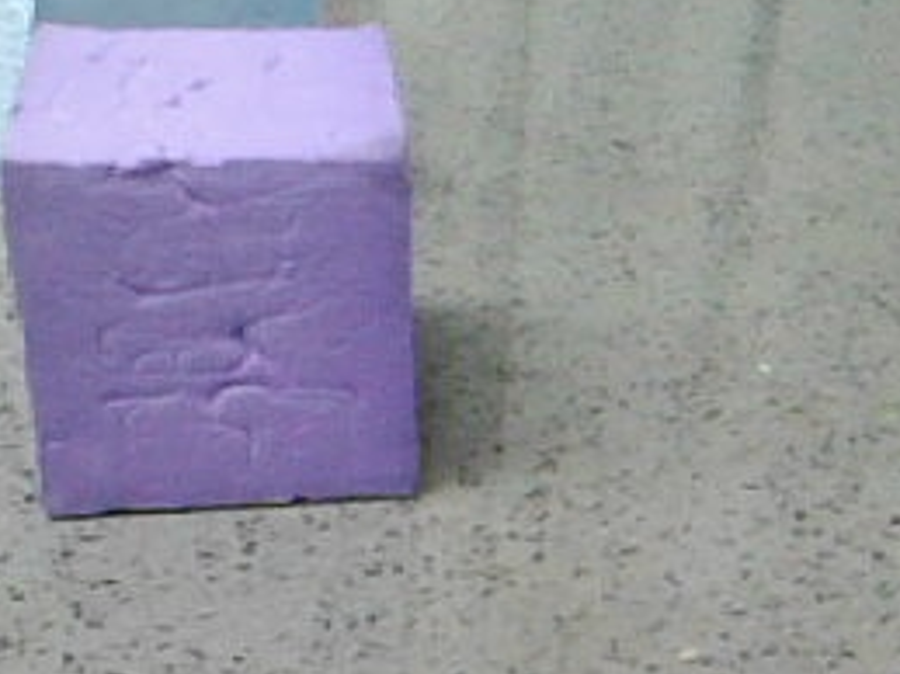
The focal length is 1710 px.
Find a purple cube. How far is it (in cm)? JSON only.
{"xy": [217, 262], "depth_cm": 25.0}
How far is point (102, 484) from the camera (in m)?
0.266
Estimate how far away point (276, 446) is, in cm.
26.6
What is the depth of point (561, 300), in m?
0.336
